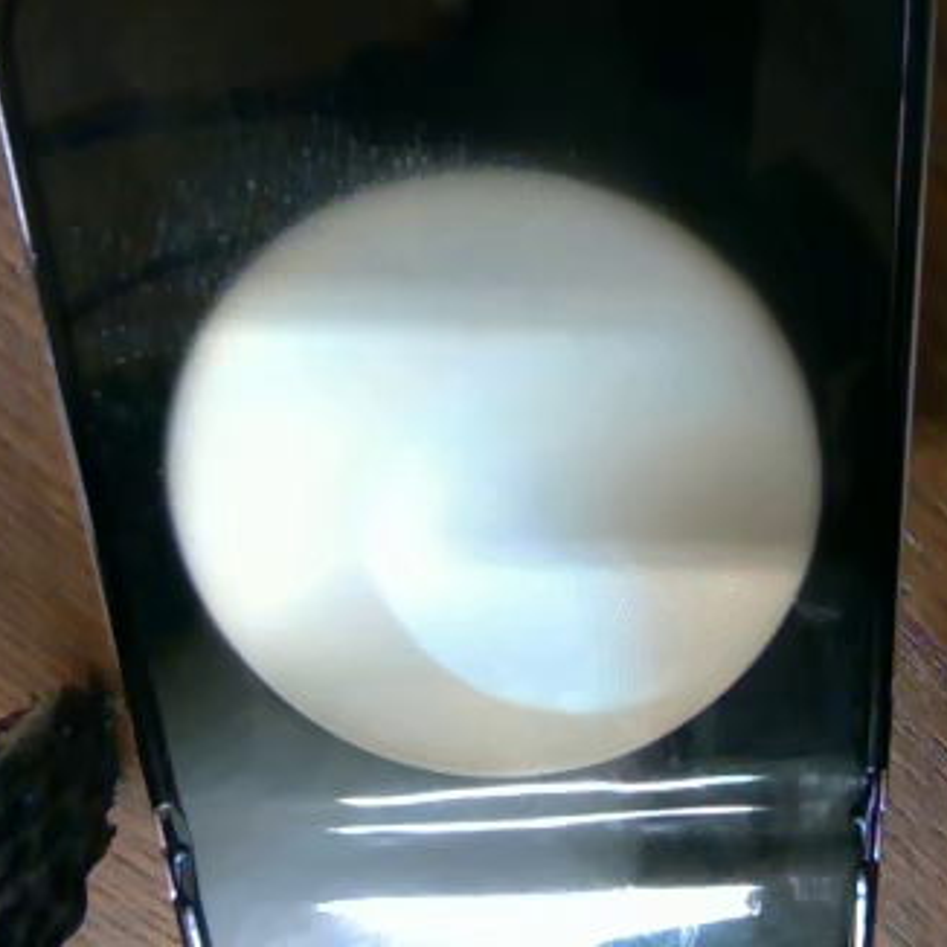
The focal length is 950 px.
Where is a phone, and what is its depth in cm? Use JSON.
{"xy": [280, 74], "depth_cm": 7.5}
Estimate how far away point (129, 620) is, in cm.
8.8
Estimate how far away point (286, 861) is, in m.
0.10
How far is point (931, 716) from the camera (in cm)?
10.2
